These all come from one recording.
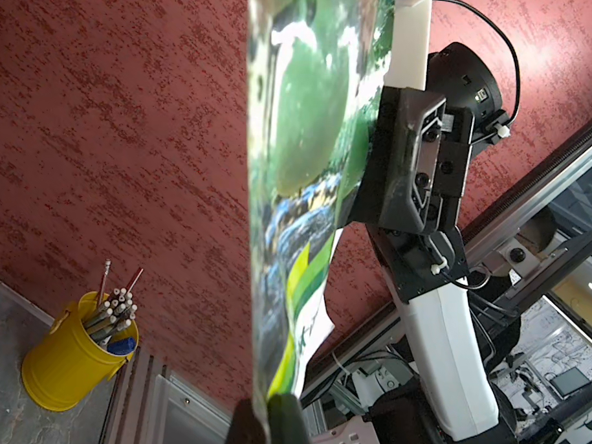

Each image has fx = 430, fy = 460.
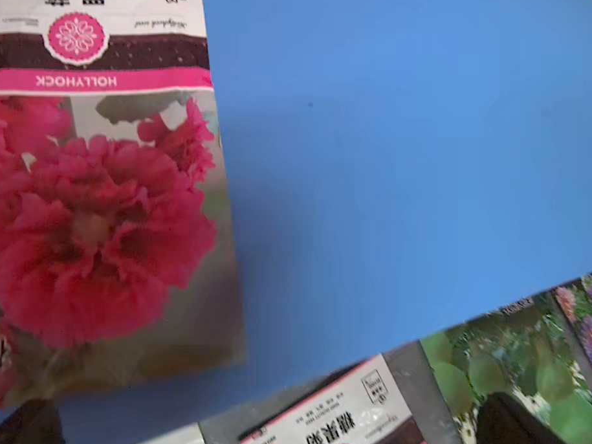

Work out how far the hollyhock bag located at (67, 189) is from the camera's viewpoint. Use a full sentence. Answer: The camera is separated from the hollyhock bag located at (67, 189) by 15.4 centimeters.
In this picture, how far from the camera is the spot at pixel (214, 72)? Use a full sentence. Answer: From the look of it, the spot at pixel (214, 72) is 18.7 centimeters from the camera.
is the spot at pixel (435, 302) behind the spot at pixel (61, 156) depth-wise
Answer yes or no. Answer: Yes.
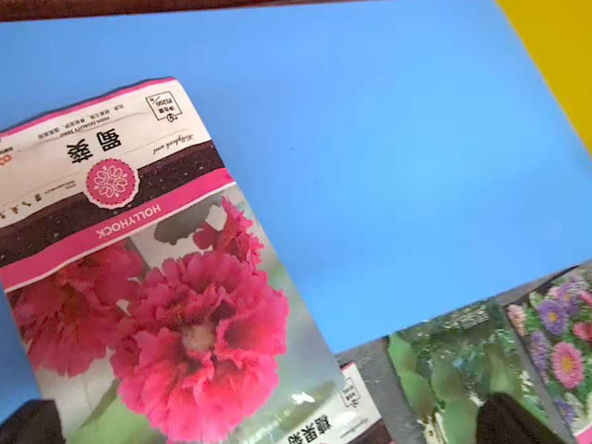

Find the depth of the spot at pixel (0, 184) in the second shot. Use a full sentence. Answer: The z-distance from the camera to the spot at pixel (0, 184) in the second shot is 14.8 centimeters.
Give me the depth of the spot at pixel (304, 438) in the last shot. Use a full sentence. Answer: Relative to the camera, the spot at pixel (304, 438) in the last shot sits at a depth of 33.4 centimeters.
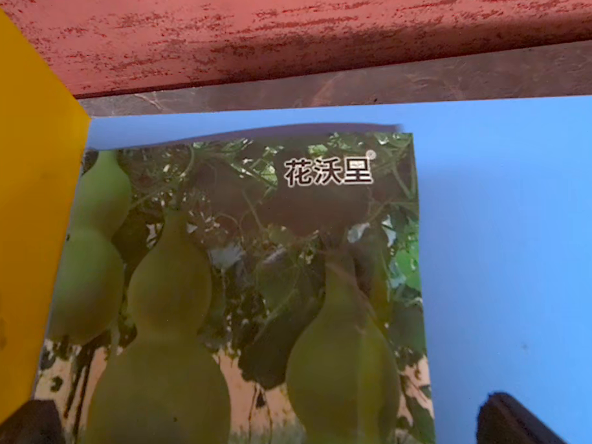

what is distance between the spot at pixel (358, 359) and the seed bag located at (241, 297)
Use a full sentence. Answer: Measured point to point, the spot at pixel (358, 359) and the seed bag located at (241, 297) are 3.5 centimeters apart.
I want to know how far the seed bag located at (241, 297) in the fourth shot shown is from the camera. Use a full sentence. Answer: From where the picture was taken, the seed bag located at (241, 297) in the fourth shot shown is about 12.8 centimeters away.
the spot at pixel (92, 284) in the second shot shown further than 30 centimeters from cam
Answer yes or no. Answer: No.
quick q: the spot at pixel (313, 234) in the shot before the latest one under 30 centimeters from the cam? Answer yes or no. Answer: Yes.
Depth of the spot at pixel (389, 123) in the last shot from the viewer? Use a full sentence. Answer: The picture puts the spot at pixel (389, 123) in the last shot at a depth of 14.6 centimeters.
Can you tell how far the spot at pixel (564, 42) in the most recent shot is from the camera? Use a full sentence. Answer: Along the camera's viewing axis, the spot at pixel (564, 42) in the most recent shot is 35.3 centimeters out.
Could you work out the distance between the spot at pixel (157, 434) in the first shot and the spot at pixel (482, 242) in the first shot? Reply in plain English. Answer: Straight-line distance, the spot at pixel (157, 434) in the first shot to the spot at pixel (482, 242) in the first shot: 59.2 centimeters.
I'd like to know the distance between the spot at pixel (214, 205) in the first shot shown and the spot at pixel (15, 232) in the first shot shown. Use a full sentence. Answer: The distance of the spot at pixel (214, 205) in the first shot shown from the spot at pixel (15, 232) in the first shot shown is about 30.3 centimeters.
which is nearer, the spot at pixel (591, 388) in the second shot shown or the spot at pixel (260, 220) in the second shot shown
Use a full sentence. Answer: Of the spot at pixel (591, 388) in the second shot shown and the spot at pixel (260, 220) in the second shot shown, the one in front from the camera's view is the spot at pixel (260, 220) in the second shot shown.
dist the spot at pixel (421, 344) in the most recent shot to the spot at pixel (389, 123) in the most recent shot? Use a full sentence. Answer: The direct distance between the spot at pixel (421, 344) in the most recent shot and the spot at pixel (389, 123) in the most recent shot works out to 6.6 centimeters.
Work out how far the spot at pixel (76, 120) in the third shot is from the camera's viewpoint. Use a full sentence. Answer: The spot at pixel (76, 120) in the third shot sits 20.6 centimeters from the camera.
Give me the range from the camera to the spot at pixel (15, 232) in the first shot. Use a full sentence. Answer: The spot at pixel (15, 232) in the first shot is at a depth of 64.3 centimeters.
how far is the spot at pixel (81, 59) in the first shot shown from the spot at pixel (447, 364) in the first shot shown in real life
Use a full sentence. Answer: The estimated distance from the spot at pixel (81, 59) in the first shot shown to the spot at pixel (447, 364) in the first shot shown is 54.8 centimeters.
